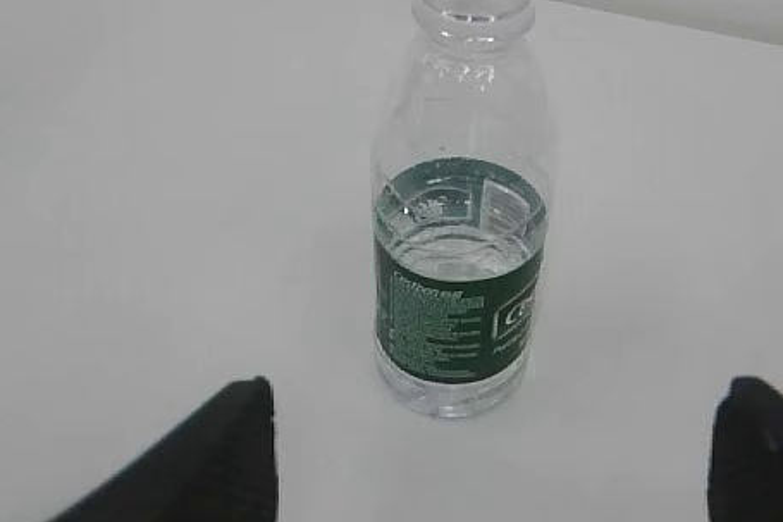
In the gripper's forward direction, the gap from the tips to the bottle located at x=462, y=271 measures 136 mm.
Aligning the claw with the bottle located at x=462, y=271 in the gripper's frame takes 6 mm to the left and 48 mm down.
